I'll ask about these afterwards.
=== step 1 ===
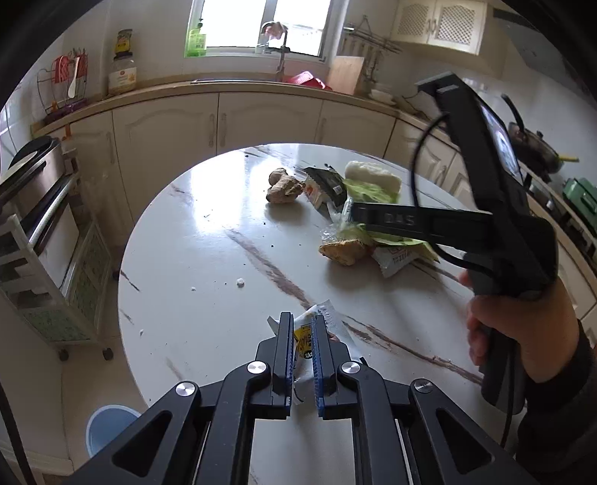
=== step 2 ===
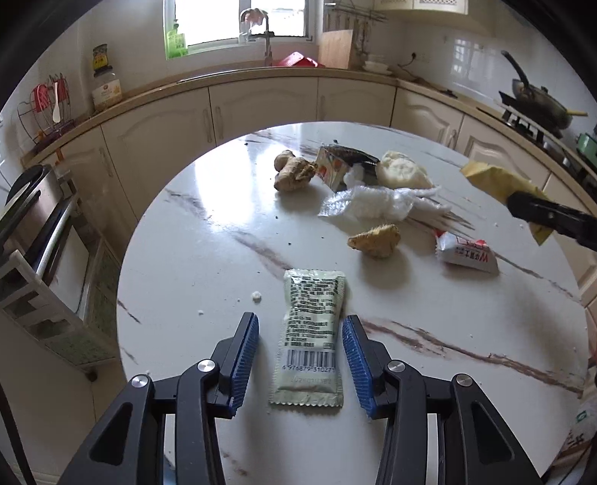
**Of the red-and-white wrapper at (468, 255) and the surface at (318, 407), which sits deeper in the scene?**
red-and-white wrapper at (468, 255)

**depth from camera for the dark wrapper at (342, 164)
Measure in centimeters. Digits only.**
20.6

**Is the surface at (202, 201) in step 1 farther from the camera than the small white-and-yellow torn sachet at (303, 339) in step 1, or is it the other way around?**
surface at (202, 201) in step 1

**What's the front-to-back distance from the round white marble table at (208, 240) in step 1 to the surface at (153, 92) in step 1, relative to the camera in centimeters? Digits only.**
41.7

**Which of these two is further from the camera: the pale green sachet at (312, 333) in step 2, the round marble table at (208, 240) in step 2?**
round marble table

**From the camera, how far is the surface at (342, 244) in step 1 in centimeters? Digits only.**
19.9

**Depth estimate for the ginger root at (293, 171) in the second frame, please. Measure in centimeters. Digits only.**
21.3

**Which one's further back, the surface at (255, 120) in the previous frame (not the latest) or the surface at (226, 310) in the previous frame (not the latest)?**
surface at (255, 120) in the previous frame (not the latest)

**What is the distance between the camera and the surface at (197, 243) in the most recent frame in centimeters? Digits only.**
18.4

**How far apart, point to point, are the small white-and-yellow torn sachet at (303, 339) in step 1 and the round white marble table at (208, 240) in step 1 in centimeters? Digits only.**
13.1

